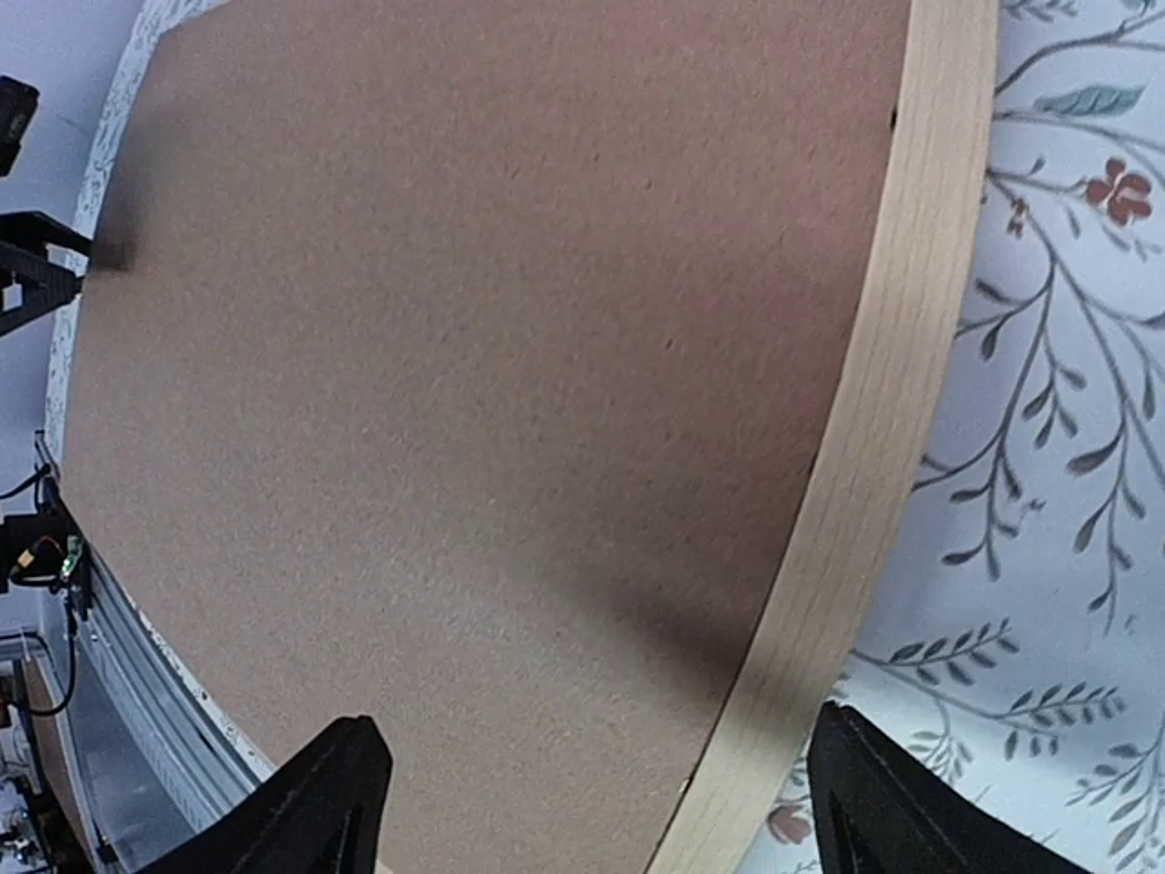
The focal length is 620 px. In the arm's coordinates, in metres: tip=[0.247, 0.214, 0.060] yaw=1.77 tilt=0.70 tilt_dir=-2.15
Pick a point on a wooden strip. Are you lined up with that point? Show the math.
Wooden strip: pixel (923, 237)
Spot straight below the gripper: (671, 689)
Gap right in the image ≈ 0.052 m
Gap up in the image ≈ 0.085 m
Image right, in the arm's axes = (cos(yaw), sin(yaw)) = (cos(1.77), sin(1.77)) = (-0.198, 0.980)
Image up, in the arm's axes = (-sin(yaw), cos(yaw)) = (-0.980, -0.198)
Move = gap right × image right + gap up × image up = 0.052 × (-0.198, 0.980) + 0.085 × (-0.980, -0.198) = (-0.094, 0.034) m
Target = tip + move = (0.247, 0.214) + (-0.094, 0.034) = (0.153, 0.248) m
Distance to move = √((-0.094)² + 0.034²) = 0.100 m
Lined up (within 0.02 m)? 0.100 ≥ 0.02, so no
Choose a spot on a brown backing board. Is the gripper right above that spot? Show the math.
Brown backing board: pixel (463, 346)
Spot straight below the gripper: (671, 689)
Gap right in the image ≈ -0.051 m
Gap up in the image ≈ 0.076 m
Image right, in the arm's axes = (cos(yaw), sin(yaw)) = (cos(1.77), sin(1.77)) = (-0.198, 0.980)
Image up, in the arm's axes = (-sin(yaw), cos(yaw)) = (-0.980, -0.198)
Move = gap right × image right + gap up × image up = -0.051 × (-0.198, 0.980) + 0.076 × (-0.980, -0.198) = (-0.064, -0.065) m
Target = tip + move = (0.247, 0.214) + (-0.064, -0.065) = (0.183, 0.149) m
Distance to move = √((-0.064)² + (-0.065)²) = 0.091 m
Lined up (within 0.02 m)? 0.091 ≥ 0.02, so no
